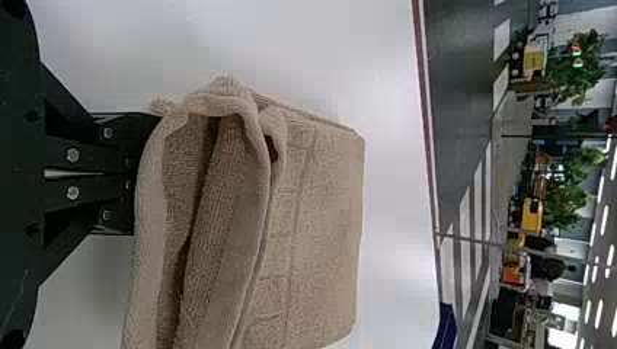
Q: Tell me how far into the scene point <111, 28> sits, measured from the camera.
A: 14.6cm.
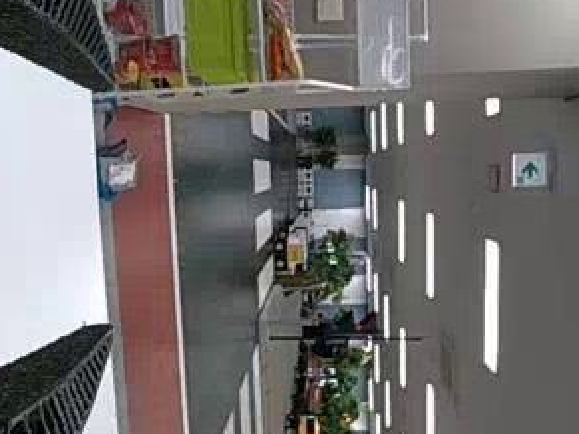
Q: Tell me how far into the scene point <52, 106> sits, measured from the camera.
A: 49.3cm.
